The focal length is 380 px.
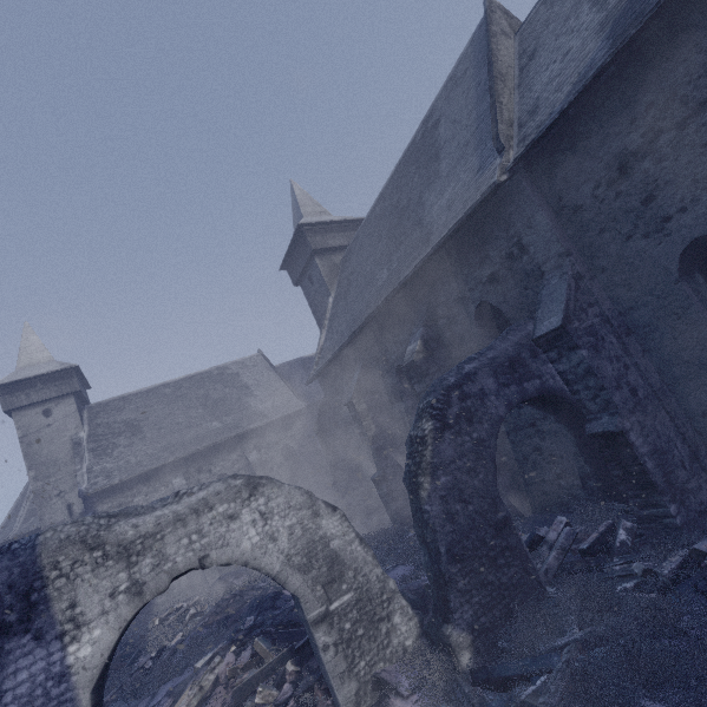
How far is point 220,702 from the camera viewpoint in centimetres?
748

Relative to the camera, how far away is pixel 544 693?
4.32 meters

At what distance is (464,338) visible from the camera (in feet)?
33.2

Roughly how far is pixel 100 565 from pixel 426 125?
15333mm

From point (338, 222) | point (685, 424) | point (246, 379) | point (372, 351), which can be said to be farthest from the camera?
point (246, 379)

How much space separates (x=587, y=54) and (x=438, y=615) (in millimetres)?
9873

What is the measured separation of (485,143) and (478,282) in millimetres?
3230

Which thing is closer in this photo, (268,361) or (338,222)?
(338,222)

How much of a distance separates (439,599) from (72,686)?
5005 mm

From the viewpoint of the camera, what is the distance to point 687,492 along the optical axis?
19.9 feet

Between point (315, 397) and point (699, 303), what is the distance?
23.4 metres

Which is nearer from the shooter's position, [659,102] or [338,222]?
[659,102]

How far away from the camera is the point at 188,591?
20.3 meters

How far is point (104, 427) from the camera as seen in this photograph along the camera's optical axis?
2394 cm

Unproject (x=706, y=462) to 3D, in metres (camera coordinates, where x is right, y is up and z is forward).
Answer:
(6.11, -1.88, 6.49)

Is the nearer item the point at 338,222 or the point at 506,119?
the point at 506,119

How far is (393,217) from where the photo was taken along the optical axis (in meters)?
14.3

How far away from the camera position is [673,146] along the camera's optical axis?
231 inches

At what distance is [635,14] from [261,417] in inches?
953

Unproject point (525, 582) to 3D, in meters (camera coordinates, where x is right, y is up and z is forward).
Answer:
(2.74, -3.63, 5.98)

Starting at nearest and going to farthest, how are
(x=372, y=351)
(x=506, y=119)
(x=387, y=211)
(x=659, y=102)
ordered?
(x=659, y=102) < (x=506, y=119) < (x=372, y=351) < (x=387, y=211)

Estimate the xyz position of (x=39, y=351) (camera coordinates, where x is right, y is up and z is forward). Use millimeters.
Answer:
(-20700, 159, 25097)

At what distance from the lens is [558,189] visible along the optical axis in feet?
24.4
